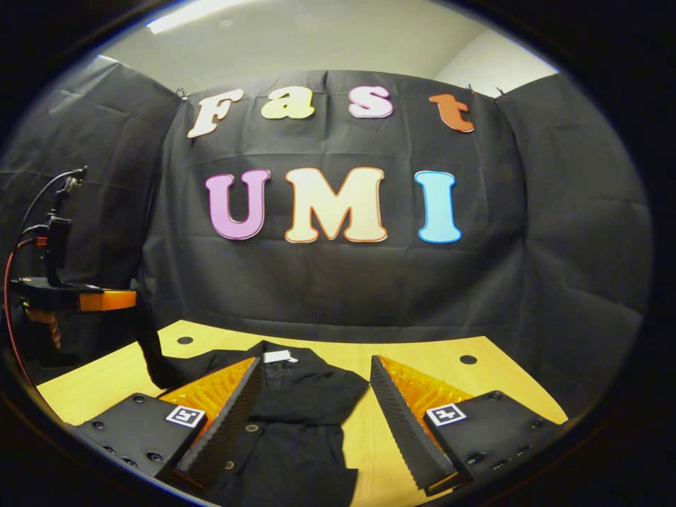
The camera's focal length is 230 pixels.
Seen from the camera, the garment seen at (296,401) lies at a depth of 345 mm.
The point at (354,294) sits 833 mm from the camera.
Looking through the camera, the point at (484,293) is about 808 mm away.
The point at (405,301) sits 830 mm from the camera.
The vector from the point at (485,223) to the garment seen at (296,401) has a length of 909 mm.
Along the camera's viewing axis, the point at (476,323) is 824 mm out.
The Euclidean distance from the point at (413,237) to the point at (356,228) measures 207 mm.
